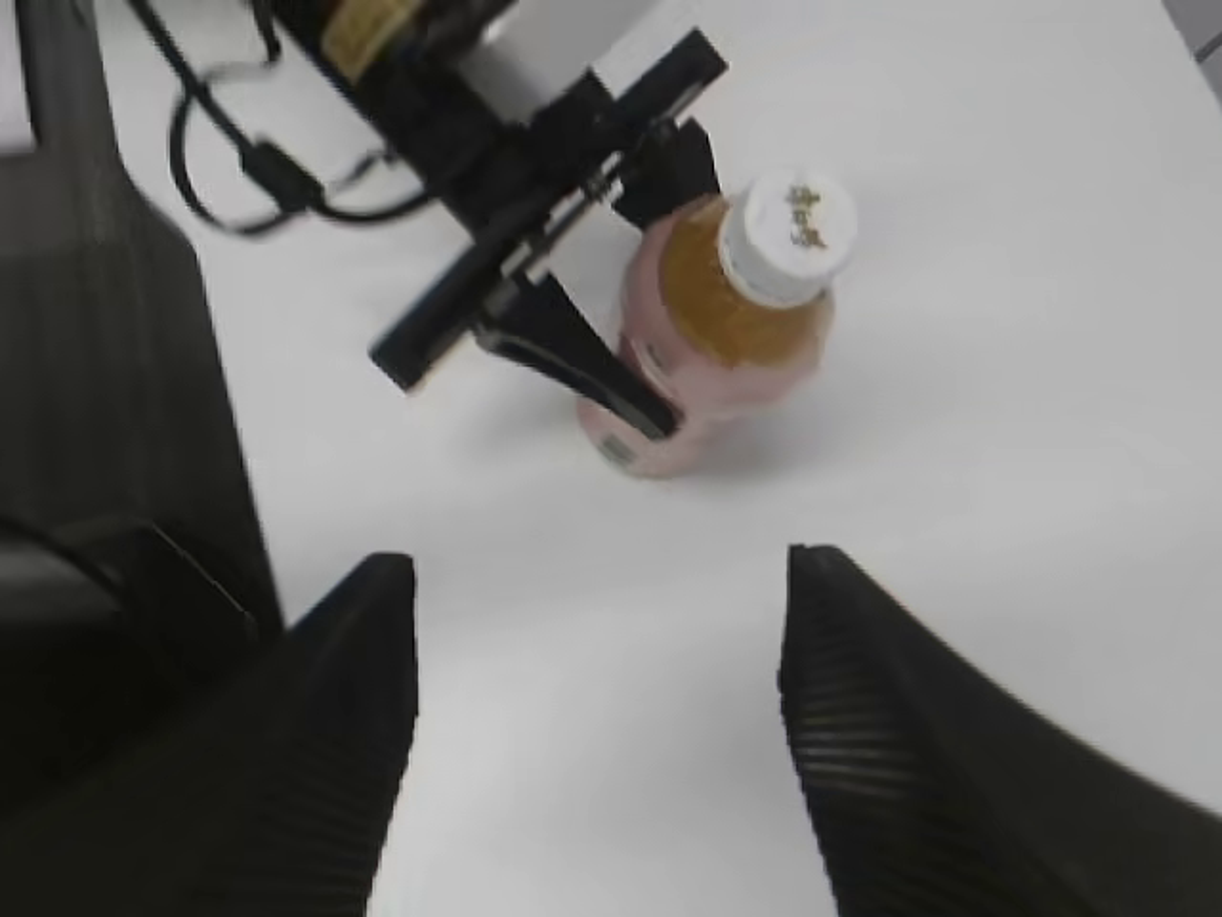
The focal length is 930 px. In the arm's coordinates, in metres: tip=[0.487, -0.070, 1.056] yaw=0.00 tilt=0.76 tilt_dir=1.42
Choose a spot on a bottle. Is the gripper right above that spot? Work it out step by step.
Bottle: pixel (722, 346)
Spot straight below the gripper: (498, 703)
Gap right in the picture ≈ 0.052 m
Gap up in the picture ≈ 0.089 m
Picture right, in the arm's axes = (cos(yaw), sin(yaw)) = (cos(0.00), sin(0.00)) = (1.000, 0.000)
Picture up, in the arm's axes = (-sin(yaw), cos(yaw)) = (0.000, 1.000)
Move = gap right · picture right + gap up · picture up = 0.052 · (1.000, 0.000) + 0.089 · (0.000, 1.000) = (0.052, 0.089) m
Goal = tip + move = (0.487, -0.070) + (0.052, 0.089) = (0.539, 0.019) m
Length of the move = √(0.052² + 0.089²) = 0.103 m
Lined up (within 0.02 m)? 0.103 ≥ 0.02, so no
